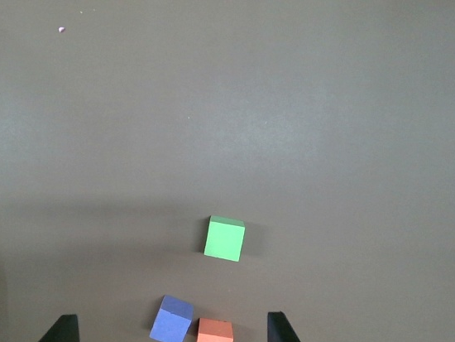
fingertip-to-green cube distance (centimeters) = 37.8
